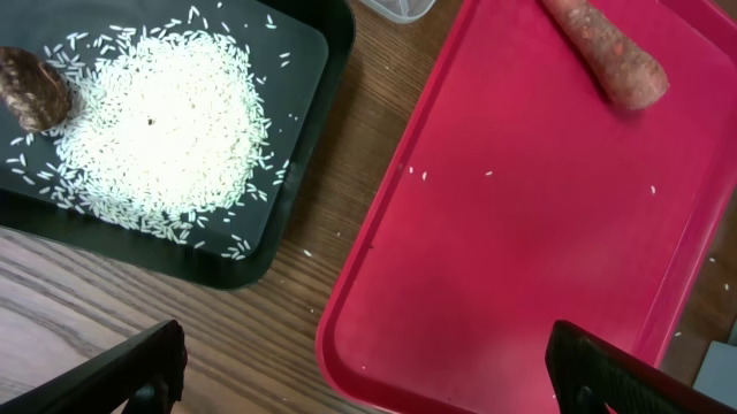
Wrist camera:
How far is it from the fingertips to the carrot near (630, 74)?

Estimated at 305 millimetres.

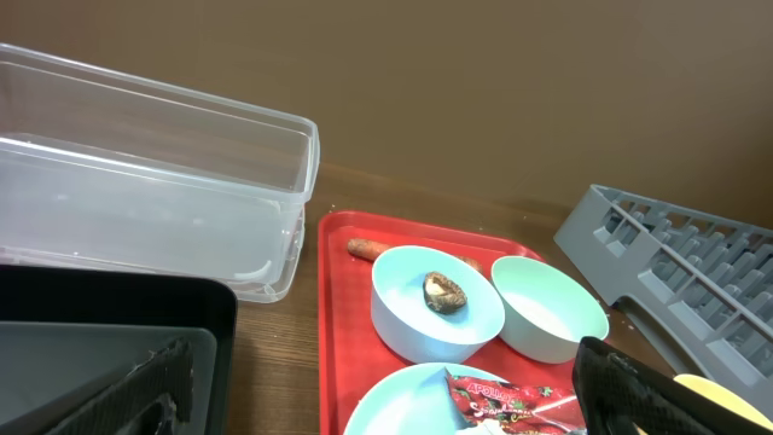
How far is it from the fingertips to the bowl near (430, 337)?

Estimated at 203 millimetres.

